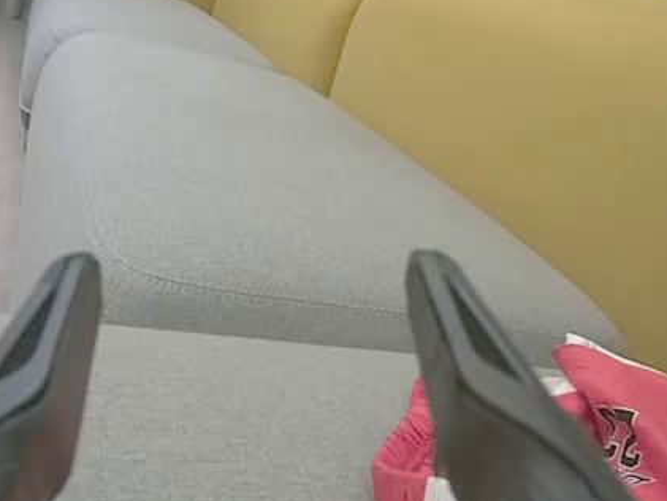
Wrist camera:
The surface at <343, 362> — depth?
Approximately 18.6 inches
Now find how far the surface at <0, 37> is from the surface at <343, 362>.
Approximately 108.9 inches
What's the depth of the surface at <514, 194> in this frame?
Approximately 42.3 inches
